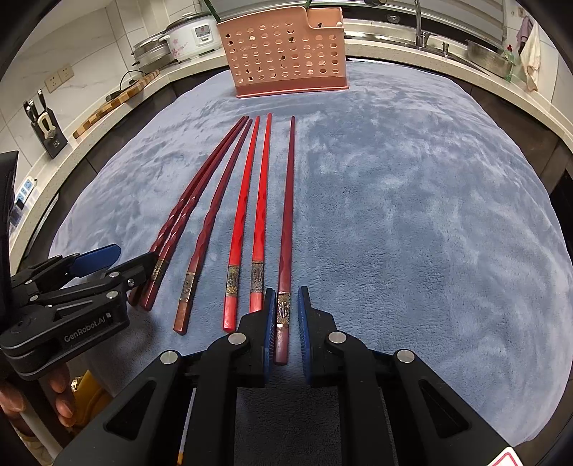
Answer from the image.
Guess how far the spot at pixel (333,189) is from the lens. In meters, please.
Close to 0.158 m.
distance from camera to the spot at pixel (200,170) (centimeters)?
Looks like 19.4 cm.
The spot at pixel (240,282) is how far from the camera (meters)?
That's 0.130 m.
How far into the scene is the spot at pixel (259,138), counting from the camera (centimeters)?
Close to 21.3 cm.
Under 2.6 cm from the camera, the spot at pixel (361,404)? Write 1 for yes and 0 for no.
0
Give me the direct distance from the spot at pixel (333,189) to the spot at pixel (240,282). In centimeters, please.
Estimated: 9.3 cm.
